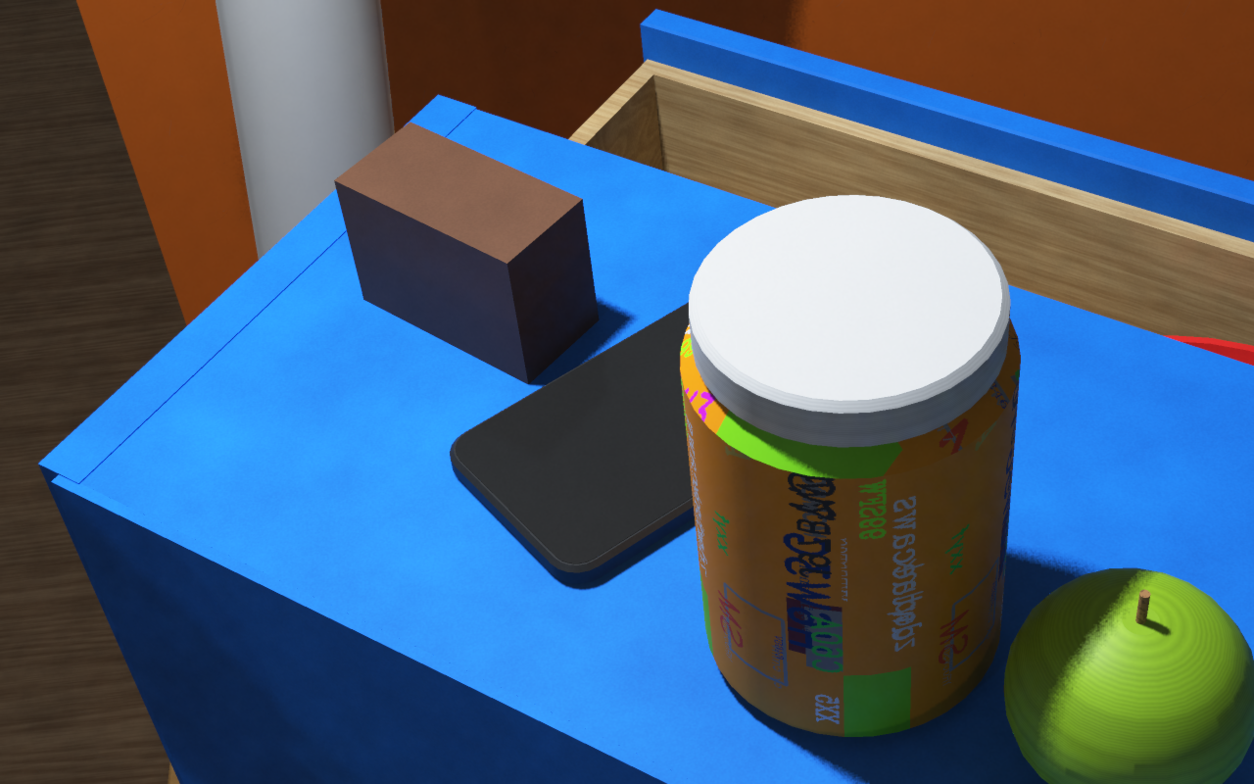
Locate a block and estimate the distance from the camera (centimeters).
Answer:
[470, 250], 60.1 centimeters

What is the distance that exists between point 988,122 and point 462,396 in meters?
0.239

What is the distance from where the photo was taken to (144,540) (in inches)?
23.87

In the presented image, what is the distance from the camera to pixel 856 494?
1.471 ft

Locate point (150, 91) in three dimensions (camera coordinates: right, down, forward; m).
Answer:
(-0.329, -0.207, 1.352)

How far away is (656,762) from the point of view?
1.716 feet

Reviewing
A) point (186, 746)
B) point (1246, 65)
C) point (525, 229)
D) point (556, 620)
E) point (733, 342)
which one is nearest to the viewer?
point (733, 342)

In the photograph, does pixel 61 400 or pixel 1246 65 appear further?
pixel 61 400

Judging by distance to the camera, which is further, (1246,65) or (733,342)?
(1246,65)

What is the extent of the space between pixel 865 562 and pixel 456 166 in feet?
0.746

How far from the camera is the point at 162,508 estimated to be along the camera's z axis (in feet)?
1.985

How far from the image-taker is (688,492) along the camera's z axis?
0.579 metres

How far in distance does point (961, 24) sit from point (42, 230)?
5.782 feet

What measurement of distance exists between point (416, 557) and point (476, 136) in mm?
202

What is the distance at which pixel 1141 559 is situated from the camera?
55.7 centimetres

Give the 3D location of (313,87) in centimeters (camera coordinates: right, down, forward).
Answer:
(-15.5, -15.0, 96.7)

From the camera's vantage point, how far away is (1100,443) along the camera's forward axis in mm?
589

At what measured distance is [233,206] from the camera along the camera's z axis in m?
1.428
